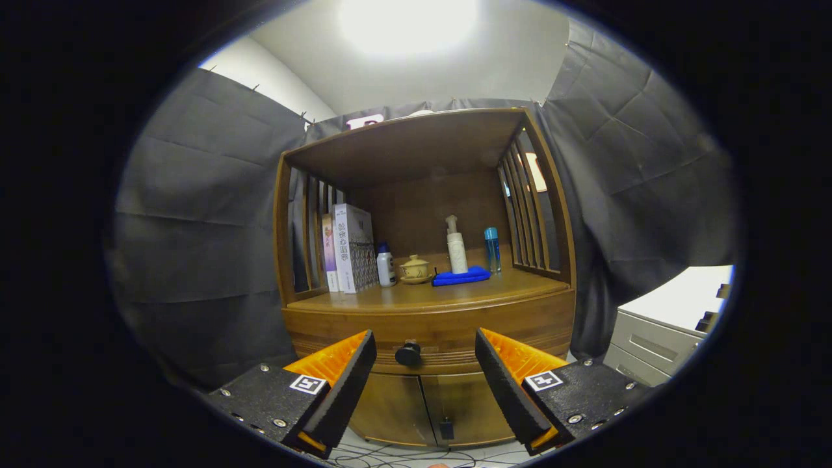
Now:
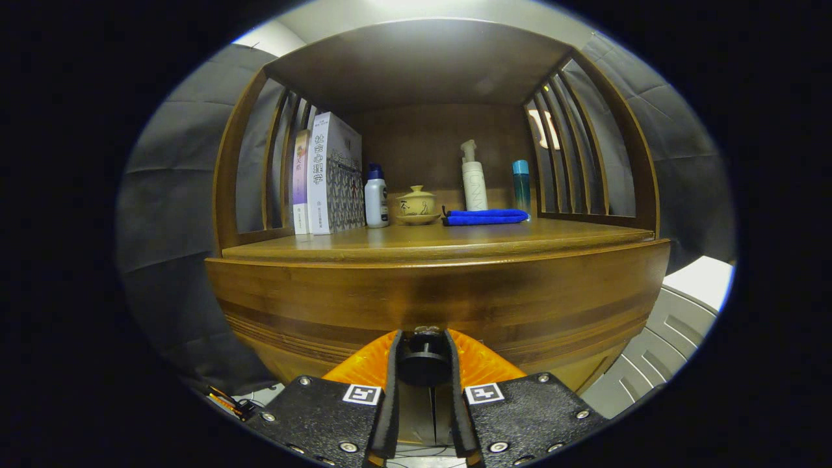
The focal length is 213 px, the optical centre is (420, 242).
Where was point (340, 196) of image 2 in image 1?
[360, 266]
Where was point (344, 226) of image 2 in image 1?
[364, 286]
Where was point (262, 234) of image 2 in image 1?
[309, 293]
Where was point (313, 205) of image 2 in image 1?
[342, 273]
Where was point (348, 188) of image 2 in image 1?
[364, 259]
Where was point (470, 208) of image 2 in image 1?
[454, 269]
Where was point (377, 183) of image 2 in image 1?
[385, 256]
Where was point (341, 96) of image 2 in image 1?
[350, 176]
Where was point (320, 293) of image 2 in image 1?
[358, 330]
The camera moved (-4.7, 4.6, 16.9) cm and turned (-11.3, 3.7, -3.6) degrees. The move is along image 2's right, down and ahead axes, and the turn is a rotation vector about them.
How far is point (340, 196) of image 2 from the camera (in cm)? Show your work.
In image 1: (360, 266)
Lens distortion: too large to triangulate
Depth ~ 35.3 cm
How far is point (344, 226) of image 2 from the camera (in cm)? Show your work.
In image 1: (364, 286)
Lens distortion: too large to triangulate
Depth ~ 36.4 cm
